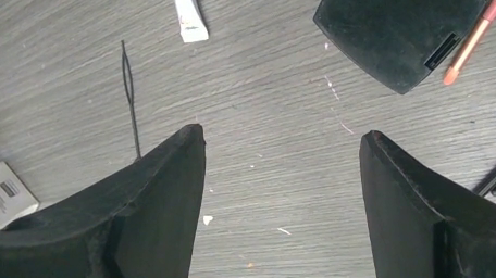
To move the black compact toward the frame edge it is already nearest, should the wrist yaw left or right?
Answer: left
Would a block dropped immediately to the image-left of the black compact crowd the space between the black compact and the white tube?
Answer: yes
